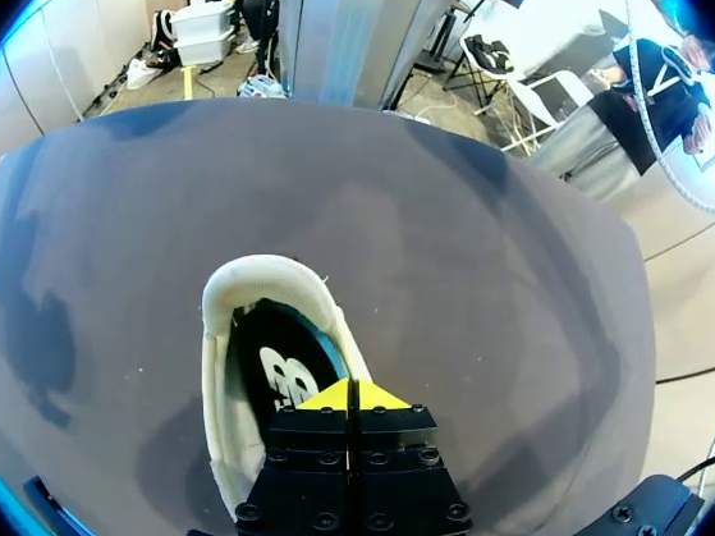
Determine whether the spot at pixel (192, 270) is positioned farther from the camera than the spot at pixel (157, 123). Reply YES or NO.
NO
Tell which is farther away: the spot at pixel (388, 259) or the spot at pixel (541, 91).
The spot at pixel (541, 91)
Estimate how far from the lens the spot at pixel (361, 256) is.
8.8 in
